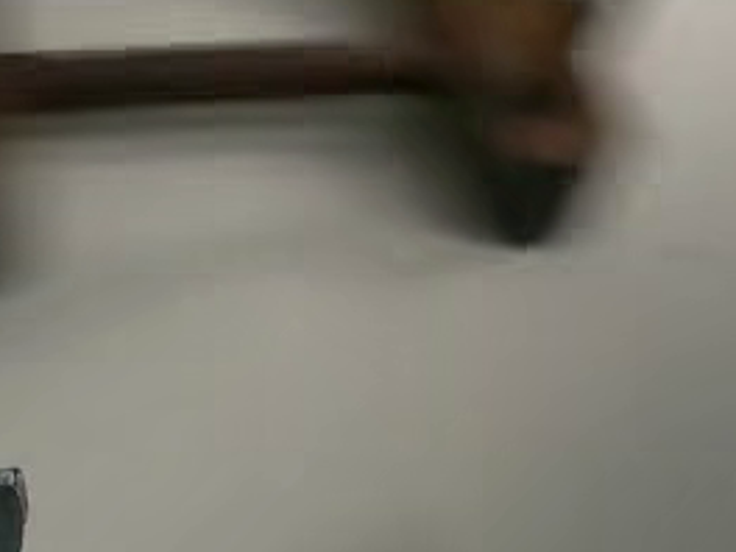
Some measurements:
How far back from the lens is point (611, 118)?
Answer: 18.6 cm
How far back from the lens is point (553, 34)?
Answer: 19.3 cm
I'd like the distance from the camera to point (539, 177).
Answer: 17.7 cm
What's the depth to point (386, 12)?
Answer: 20.9 cm
